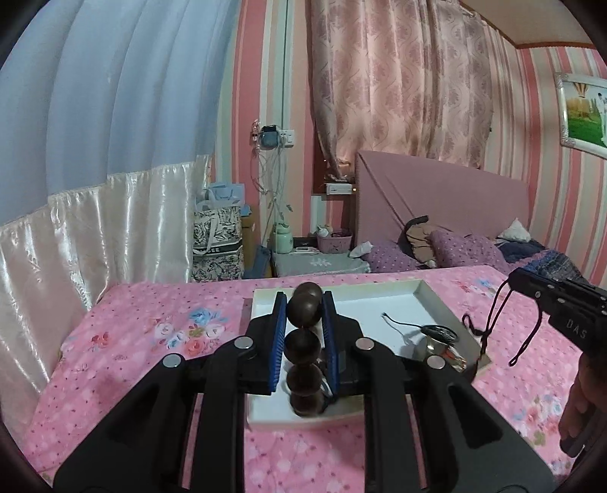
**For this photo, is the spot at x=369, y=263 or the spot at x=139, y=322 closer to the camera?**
It's the spot at x=139, y=322.

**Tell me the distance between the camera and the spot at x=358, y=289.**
The depth is 414 mm.

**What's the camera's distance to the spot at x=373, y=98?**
Roughly 1103 mm.

